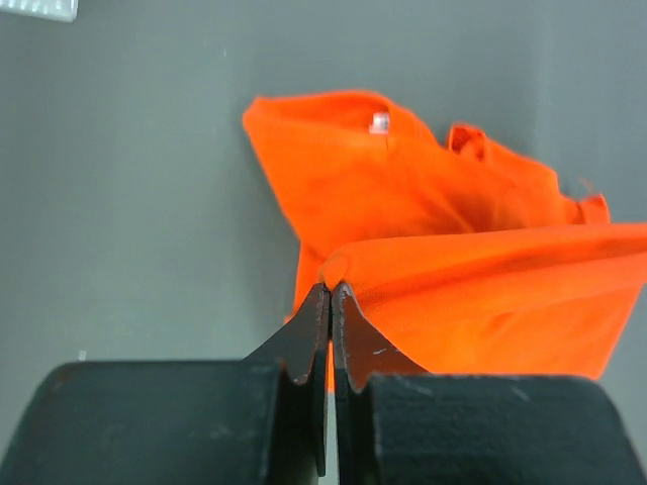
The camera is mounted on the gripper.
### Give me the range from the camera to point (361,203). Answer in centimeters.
27.5

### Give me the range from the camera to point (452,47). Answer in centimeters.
30.2

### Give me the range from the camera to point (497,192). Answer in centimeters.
29.1

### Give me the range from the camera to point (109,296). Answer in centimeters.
25.8

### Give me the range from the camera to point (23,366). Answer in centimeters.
24.8

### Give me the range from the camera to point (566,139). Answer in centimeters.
31.7

